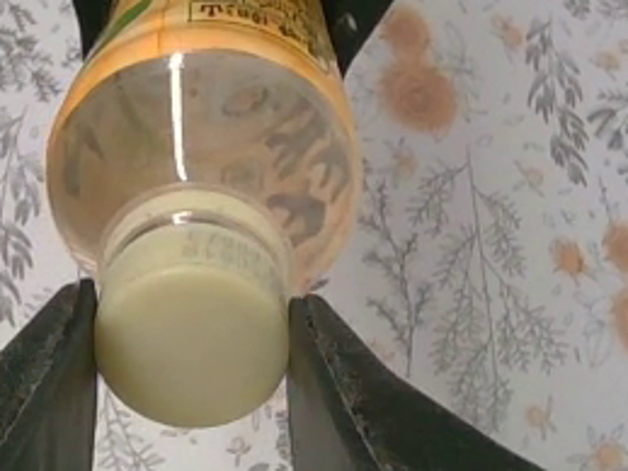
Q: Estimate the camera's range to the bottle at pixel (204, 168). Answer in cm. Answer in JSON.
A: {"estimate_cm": 16.8}
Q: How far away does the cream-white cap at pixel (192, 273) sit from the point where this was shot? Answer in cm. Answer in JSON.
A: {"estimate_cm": 13.5}
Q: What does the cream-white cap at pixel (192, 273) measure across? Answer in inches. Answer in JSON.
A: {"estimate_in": 1.1}
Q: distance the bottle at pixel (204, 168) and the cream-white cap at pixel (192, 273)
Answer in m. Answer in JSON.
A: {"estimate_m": 0.037}
